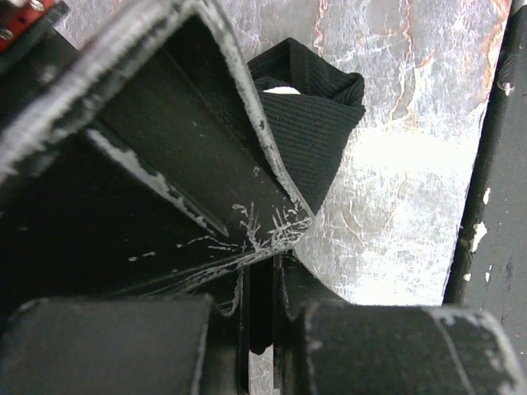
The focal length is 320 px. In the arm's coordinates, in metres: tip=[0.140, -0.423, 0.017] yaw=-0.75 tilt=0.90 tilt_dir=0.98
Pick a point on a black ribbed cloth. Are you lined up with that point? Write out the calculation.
Black ribbed cloth: pixel (311, 123)
Where the gripper would land if it went straight down: (264, 239)
Error right in the image ≈ 0.022 m
Error up in the image ≈ 0.048 m
Image right, in the arm's axes = (cos(yaw), sin(yaw)) = (cos(-0.75), sin(-0.75)) = (0.732, -0.682)
Image up, in the arm's axes = (-sin(yaw), cos(yaw)) = (0.682, 0.732)
Move = error right * image right + error up * image up = 0.022 * (0.732, -0.682) + 0.048 * (0.682, 0.732) = (0.049, 0.020) m
Goal = tip + move = (0.140, -0.423) + (0.049, 0.020) = (0.189, -0.403) m
Distance to move = sqrt(0.049^2 + 0.020^2) = 0.053 m
Lined up (within 0.02 m)? 0.053 >= 0.02, so no
